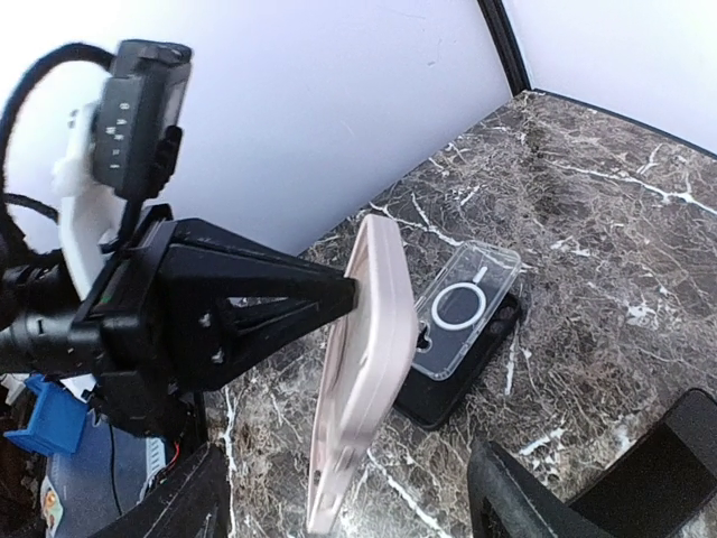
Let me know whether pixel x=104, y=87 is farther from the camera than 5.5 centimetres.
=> yep
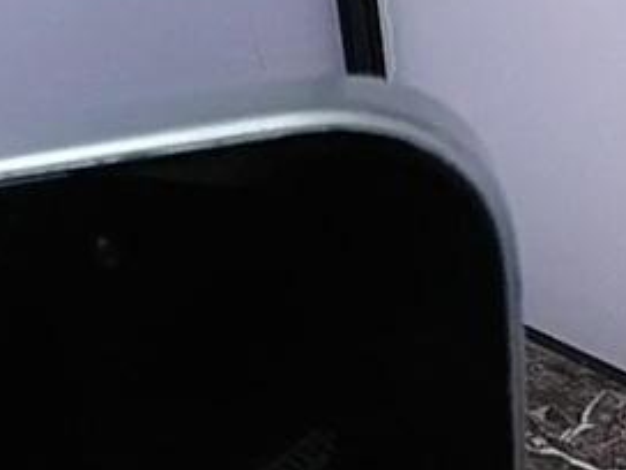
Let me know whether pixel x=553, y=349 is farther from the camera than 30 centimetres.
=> yep
